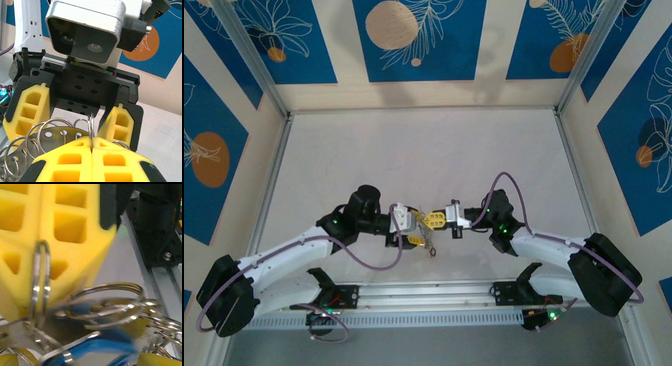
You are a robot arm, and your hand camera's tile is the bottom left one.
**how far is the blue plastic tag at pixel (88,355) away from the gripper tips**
The fingertips are 2.9 centimetres from the blue plastic tag at pixel (88,355).

